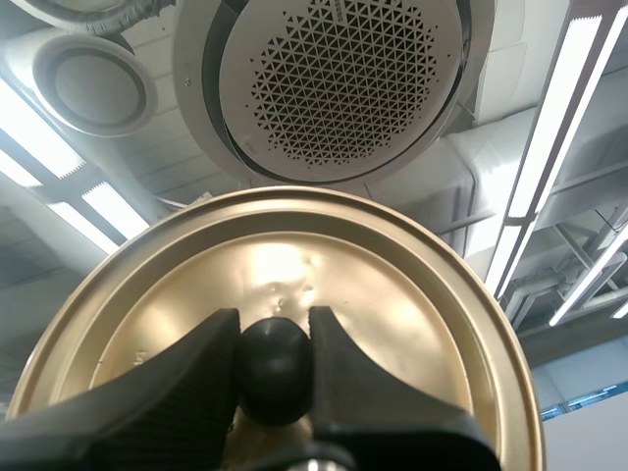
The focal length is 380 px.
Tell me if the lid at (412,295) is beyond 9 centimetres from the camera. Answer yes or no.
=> yes
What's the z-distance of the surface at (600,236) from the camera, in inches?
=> ~161.6 inches
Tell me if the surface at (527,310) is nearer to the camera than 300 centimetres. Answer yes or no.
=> no
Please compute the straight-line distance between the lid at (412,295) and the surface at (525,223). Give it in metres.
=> ~2.411 metres
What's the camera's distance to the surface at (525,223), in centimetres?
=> ~224.7 centimetres
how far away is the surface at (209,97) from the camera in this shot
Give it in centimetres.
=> ~116.3 centimetres
